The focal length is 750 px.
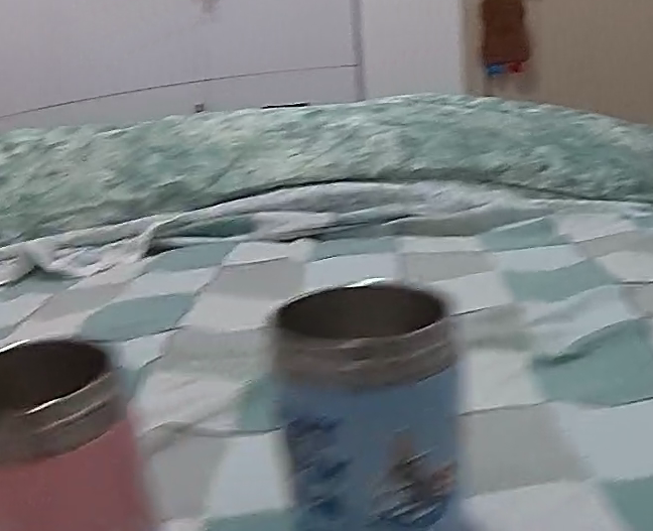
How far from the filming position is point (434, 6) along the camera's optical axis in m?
2.128

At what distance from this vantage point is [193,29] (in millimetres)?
2144

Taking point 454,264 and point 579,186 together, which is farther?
point 579,186

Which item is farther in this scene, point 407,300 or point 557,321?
point 557,321

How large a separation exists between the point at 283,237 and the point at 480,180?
0.278 metres

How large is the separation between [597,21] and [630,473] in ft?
6.799

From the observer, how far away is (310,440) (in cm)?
29.0

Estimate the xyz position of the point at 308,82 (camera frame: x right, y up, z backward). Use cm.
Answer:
(-5.8, 54.4, -218.1)

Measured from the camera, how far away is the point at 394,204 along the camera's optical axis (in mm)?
980

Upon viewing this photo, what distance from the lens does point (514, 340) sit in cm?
56.7

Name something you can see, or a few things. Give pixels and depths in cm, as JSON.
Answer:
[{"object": "pink cup", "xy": [54, 486], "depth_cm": 25.4}, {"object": "blue cup", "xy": [367, 435], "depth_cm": 28.2}, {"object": "rumpled green quilt", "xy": [241, 183], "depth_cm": 102.5}]

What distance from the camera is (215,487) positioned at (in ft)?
1.308

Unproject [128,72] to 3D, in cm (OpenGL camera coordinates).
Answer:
(-59.3, 59.8, -216.9)

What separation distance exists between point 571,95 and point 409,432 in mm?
2110

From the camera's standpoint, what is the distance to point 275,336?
296 millimetres

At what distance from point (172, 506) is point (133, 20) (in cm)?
202.4

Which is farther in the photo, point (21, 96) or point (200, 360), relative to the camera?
point (21, 96)

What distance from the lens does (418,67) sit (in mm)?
2171
